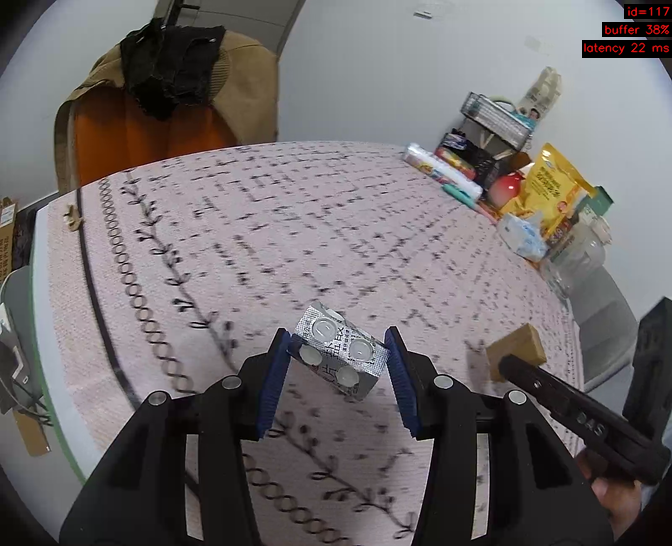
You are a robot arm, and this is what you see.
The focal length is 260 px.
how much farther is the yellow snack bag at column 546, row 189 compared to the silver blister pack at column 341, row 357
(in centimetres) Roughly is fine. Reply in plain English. By about 41 centimeters.
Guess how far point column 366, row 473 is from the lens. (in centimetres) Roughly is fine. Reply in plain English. Approximately 12 centimeters.
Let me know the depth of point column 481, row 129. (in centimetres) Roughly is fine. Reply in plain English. About 71 centimeters.
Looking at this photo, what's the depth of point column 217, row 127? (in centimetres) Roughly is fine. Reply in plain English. It's 48 centimeters away.
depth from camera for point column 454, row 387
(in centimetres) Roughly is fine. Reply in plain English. About 7 centimeters from the camera.
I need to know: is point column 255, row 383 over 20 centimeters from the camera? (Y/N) N
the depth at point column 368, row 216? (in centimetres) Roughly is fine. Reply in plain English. It's 30 centimeters away.
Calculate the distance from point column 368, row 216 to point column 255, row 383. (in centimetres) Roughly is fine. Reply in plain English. Estimated: 25 centimeters.
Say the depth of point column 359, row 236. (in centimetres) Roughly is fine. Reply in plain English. Approximately 27 centimeters.
